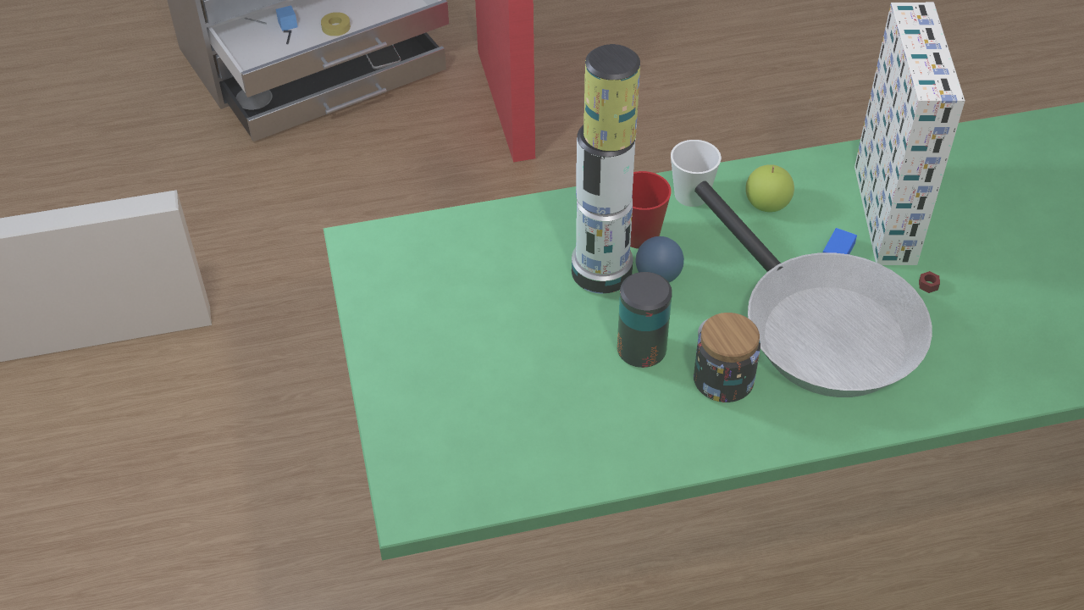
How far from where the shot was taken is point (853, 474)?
2.668m

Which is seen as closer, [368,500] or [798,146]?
[368,500]

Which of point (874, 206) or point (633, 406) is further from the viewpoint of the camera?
point (874, 206)

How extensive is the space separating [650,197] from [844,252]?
282 mm

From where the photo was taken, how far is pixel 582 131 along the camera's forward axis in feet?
5.698

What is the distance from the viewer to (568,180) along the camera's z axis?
322.2 centimetres

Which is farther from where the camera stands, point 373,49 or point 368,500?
point 373,49

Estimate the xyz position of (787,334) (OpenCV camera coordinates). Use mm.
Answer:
(329, 39, 1841)

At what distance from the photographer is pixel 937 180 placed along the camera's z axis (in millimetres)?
1806

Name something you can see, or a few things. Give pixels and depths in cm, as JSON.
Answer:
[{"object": "cup", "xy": [648, 206], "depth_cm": 196.3}, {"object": "can", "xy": [603, 177], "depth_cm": 173.8}]

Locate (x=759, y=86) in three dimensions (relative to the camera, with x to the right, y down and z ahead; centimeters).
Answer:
(54.6, -54.8, 344.4)

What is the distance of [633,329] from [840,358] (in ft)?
0.941

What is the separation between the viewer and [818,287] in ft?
6.221

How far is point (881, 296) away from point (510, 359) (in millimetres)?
515

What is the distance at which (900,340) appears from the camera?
1.833 metres

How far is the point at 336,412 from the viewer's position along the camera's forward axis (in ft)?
9.112

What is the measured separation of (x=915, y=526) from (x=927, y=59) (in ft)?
3.706

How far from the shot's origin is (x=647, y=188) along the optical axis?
76.53 inches
